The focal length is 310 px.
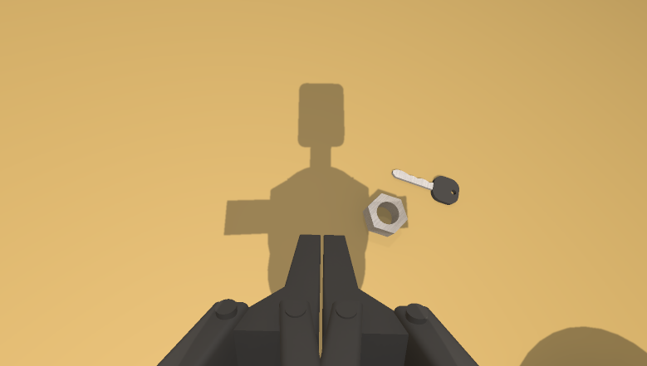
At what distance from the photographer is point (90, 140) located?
0.704 ft

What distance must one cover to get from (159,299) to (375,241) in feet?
0.478

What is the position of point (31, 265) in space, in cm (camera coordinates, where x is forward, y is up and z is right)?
(18.3, -5.0, -17.4)

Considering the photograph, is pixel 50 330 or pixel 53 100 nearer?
pixel 50 330

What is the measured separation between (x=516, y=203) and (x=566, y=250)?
5.1 cm

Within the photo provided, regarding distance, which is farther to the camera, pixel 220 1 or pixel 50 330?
pixel 220 1

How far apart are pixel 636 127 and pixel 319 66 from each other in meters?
0.313

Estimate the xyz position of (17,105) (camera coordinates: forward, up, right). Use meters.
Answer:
(0.214, 0.054, -0.214)

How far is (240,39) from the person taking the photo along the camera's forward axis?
266 millimetres

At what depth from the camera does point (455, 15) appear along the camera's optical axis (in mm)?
321

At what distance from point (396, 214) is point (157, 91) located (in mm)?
202

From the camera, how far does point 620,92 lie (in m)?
0.323

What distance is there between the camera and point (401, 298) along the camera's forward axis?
214mm

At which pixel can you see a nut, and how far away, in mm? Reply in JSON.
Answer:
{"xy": [394, 212], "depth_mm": 227}

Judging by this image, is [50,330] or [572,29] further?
[572,29]

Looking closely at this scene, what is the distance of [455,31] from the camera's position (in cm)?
31.3

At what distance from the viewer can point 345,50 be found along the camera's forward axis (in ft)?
0.923

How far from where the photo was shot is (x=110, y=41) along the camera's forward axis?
0.800 ft

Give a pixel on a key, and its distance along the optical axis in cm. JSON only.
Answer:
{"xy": [436, 187], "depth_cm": 24.4}
